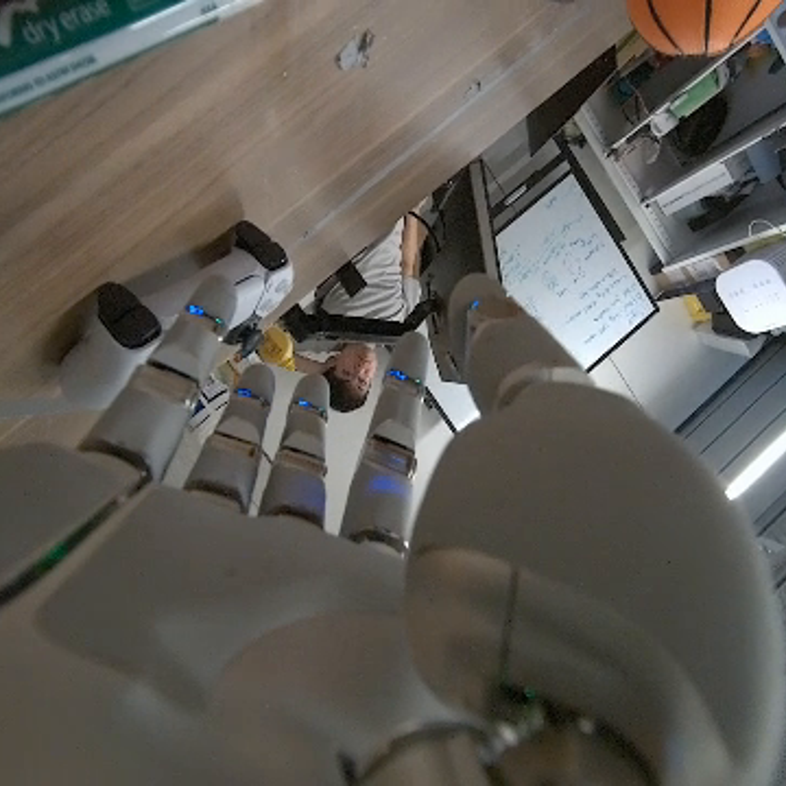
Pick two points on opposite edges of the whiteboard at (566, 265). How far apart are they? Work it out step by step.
Actual size ≈ 74.4 cm
Edge pixels: (522, 212), (626, 336)
Size in pixels = √((626 - 522)² + (336 - 212)²) = 162 px
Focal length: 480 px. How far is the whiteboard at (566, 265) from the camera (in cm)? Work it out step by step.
Depth = focal length · actual size / size in pixels = 480 · 74.4 / 162 = 220.4 cm
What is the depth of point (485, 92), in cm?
46.0
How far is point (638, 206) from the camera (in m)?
2.369
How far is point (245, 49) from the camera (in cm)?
18.2
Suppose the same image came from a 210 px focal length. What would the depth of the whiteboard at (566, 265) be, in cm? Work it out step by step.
Depth = focal length · actual size / size in pixels = 210 · 74.4 / 162 = 96.4 cm
